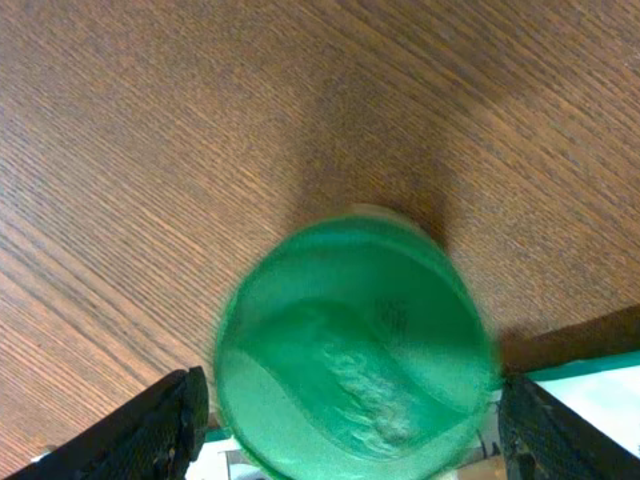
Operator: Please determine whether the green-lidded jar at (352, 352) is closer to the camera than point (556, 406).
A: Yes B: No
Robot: B: No
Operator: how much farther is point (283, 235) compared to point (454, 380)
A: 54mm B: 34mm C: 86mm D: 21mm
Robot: C: 86mm
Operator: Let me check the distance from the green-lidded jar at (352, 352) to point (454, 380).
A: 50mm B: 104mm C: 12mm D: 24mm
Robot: D: 24mm
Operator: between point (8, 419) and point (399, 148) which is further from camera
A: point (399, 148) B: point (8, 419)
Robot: B: point (8, 419)
